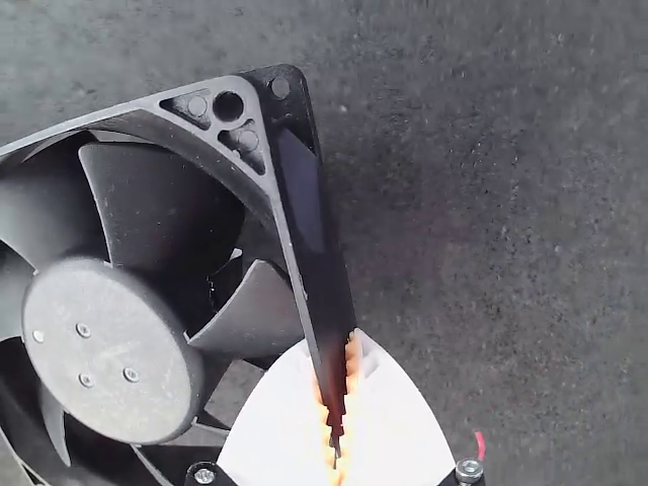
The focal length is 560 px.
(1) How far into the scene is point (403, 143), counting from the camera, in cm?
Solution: Roughly 15 cm.
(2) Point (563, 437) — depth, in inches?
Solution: Roughly 7 in.
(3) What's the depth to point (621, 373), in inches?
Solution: Roughly 7 in.
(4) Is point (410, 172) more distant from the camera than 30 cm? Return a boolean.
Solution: False
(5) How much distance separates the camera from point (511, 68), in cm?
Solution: Roughly 14 cm.
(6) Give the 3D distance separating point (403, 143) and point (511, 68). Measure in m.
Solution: Roughly 0.04 m.
